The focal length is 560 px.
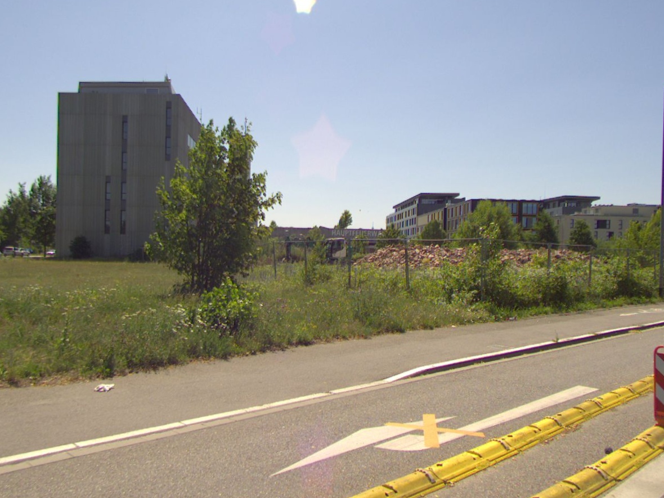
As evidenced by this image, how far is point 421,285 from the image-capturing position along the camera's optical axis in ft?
55.8

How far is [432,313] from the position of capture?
501 inches

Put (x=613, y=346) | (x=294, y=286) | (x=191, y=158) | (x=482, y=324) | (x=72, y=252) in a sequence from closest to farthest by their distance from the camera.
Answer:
(x=613, y=346), (x=482, y=324), (x=191, y=158), (x=294, y=286), (x=72, y=252)

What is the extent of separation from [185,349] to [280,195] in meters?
9.20

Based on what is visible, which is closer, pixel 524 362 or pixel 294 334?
pixel 524 362

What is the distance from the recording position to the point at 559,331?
11190 mm

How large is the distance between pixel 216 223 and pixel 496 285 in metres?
7.85

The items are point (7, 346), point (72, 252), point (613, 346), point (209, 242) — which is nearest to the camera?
point (7, 346)

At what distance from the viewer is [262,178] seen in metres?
17.0

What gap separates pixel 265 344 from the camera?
8.62m

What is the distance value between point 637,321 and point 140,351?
1288 centimetres

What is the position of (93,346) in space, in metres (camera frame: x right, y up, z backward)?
(-3.09, -1.22, -6.94)

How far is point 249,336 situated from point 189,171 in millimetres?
8509

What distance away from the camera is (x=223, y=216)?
1607cm

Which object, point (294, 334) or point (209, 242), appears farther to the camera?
point (209, 242)

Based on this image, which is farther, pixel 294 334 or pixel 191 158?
pixel 191 158

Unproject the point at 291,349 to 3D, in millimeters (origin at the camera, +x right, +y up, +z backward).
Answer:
(-648, -1517, -8739)

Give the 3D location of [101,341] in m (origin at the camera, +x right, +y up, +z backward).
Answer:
(-3.18, -1.22, -7.38)

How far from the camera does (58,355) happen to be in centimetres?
673

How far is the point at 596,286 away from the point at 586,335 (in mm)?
8976

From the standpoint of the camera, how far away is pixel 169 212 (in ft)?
54.4

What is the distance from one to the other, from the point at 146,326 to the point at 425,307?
6.66 m

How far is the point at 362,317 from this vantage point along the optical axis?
36.0 ft
